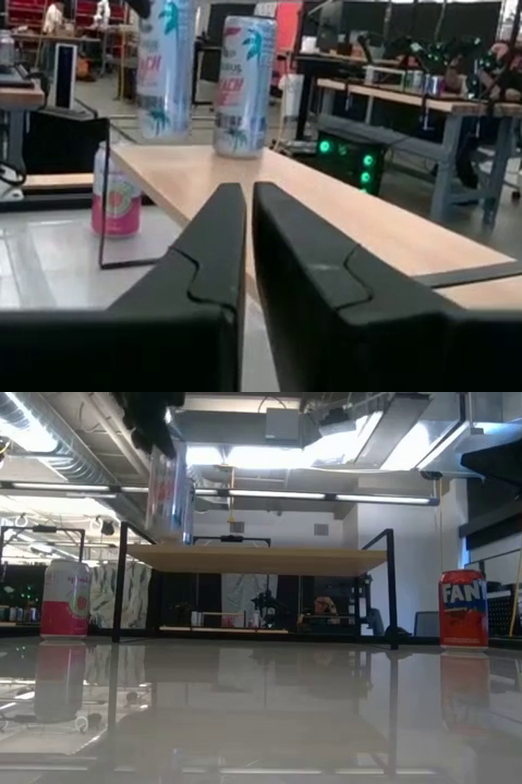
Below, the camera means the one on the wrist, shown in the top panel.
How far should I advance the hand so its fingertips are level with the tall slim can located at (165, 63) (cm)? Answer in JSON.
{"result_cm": 39.0}
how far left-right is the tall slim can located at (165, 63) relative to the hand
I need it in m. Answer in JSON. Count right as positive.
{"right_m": -0.035}
